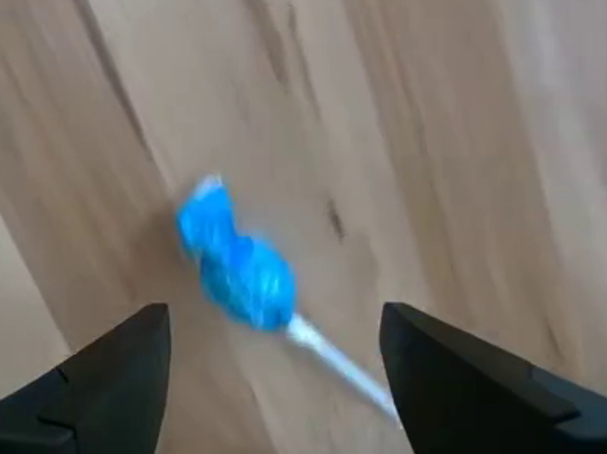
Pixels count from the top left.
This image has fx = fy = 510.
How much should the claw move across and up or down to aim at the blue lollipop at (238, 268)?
1.0 centimeters left, then 0.7 centimeters up.
